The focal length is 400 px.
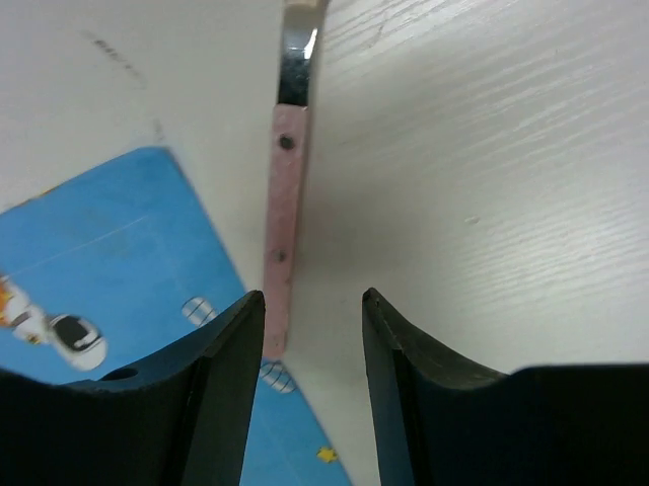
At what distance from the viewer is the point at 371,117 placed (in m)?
0.140

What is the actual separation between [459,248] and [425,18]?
0.267ft

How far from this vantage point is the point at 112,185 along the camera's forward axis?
0.560 feet

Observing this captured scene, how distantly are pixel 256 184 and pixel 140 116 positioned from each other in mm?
52

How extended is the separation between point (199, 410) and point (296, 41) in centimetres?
11.6

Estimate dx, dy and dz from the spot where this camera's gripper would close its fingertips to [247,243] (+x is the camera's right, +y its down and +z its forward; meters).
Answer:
(-0.028, -0.020, 0.022)

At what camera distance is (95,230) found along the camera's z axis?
18.2 centimetres

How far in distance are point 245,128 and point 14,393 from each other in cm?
12.6

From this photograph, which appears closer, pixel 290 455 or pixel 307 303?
pixel 307 303

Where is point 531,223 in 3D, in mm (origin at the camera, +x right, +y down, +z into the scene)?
(75, -8, 146)

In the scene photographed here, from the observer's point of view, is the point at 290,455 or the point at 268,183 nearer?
the point at 268,183

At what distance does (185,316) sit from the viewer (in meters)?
0.195

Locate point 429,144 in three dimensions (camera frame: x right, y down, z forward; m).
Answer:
(0.036, -0.036, 0.141)

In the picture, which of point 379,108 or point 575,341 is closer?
point 379,108

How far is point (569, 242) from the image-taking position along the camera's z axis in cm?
14.7

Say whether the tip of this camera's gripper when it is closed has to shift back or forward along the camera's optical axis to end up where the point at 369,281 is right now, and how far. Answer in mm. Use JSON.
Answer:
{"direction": "forward", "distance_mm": 19}

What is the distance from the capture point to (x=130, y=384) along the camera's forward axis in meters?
0.067

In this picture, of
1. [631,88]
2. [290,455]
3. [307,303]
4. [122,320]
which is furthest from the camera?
[290,455]

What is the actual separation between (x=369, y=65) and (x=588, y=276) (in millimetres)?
113

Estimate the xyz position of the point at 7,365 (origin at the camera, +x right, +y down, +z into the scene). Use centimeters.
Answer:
(-19.1, 7.2, 23.8)

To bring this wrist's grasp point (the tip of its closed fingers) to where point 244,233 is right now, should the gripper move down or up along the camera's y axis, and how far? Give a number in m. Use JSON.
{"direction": "up", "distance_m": 0.025}

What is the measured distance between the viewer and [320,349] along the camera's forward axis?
0.620 ft

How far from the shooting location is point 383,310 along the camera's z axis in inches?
4.72

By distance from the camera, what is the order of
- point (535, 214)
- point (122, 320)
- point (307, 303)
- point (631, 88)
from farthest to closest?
point (122, 320) → point (307, 303) → point (535, 214) → point (631, 88)

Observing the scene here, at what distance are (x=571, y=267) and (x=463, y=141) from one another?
0.213 feet

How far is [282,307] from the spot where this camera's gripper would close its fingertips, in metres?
0.035

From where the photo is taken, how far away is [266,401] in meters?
0.210
